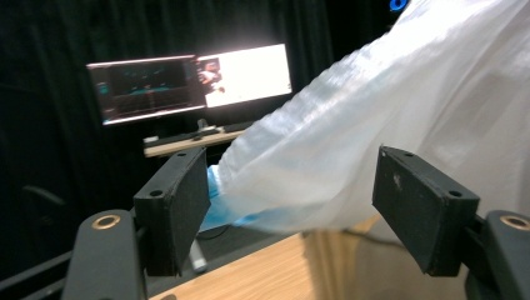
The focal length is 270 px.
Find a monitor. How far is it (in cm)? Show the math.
Location: (148, 89)
Edges: (96, 95), (197, 78)
Span in pixels = sqrt((197 - 96)^2 + (95 - 78)^2) = 102 px
True span ≈ 57.9 cm
Depth = focal length * true span / span in pixels = 270 * 57.9 / 102 = 153.3 cm
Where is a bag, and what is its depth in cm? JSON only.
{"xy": [425, 94], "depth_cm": 13.6}
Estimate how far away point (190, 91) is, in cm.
172.3
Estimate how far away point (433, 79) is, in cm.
13.2
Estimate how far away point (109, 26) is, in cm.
169.8
